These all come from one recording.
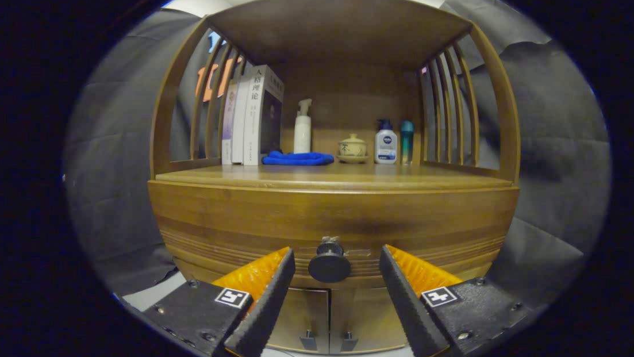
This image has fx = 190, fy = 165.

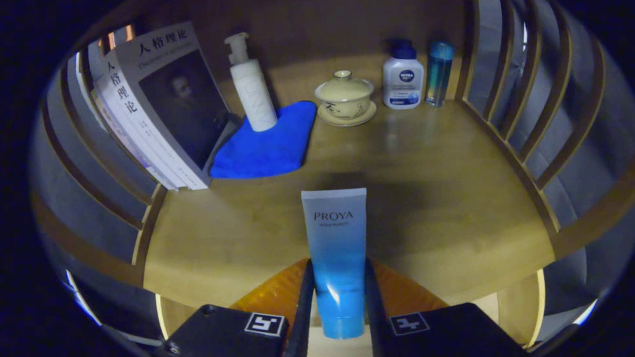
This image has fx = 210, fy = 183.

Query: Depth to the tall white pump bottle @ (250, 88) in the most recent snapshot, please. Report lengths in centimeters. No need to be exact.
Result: That's 27 cm.
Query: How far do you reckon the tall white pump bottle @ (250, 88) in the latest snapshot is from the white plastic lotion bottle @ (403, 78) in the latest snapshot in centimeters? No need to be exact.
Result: roughly 23 cm
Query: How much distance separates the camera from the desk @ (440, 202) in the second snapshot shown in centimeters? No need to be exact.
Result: 20 cm from the camera.
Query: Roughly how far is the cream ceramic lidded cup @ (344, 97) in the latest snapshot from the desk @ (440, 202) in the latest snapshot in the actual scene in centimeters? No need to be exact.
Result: The distance is about 19 cm.
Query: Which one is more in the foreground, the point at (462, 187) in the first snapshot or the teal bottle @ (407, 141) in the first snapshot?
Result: The point at (462, 187) in the first snapshot sits closer.
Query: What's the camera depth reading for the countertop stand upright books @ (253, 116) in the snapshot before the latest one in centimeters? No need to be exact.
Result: 37 cm.
